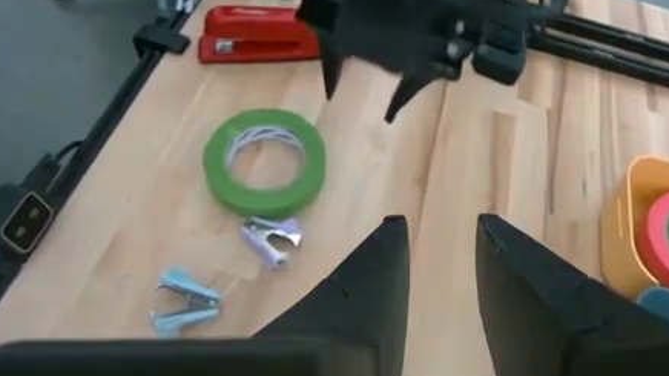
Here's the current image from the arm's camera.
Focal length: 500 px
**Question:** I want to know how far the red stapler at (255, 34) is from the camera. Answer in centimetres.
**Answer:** Maybe 57.7 centimetres.

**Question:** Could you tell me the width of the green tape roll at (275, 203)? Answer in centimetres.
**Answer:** Looks like 11.9 centimetres.

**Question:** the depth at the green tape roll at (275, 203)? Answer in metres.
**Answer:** The green tape roll at (275, 203) sits about 0.482 metres away.

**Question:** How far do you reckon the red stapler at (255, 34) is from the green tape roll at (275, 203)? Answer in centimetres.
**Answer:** That's roughly 21.4 centimetres.

